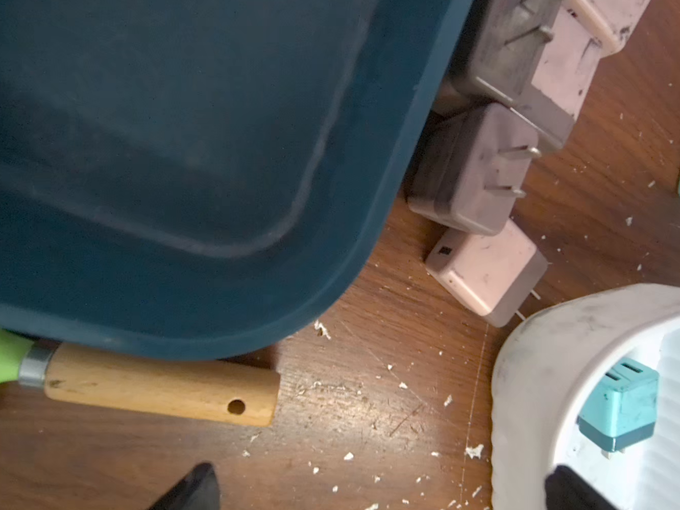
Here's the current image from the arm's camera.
From the camera's point of view, is the spot at pixel (267,385) or the spot at pixel (3,226) farther away?
=> spot at pixel (267,385)
Looking at this photo, what's the depth of the spot at pixel (22,404) in mm?
=> 149
Tell me how far into the scene the spot at pixel (8,436) sits, measured from the camera. Report lengths in mm.
=> 150
How distant is the spot at pixel (267,385) from the spot at pixel (616,153) in mm?
=> 222
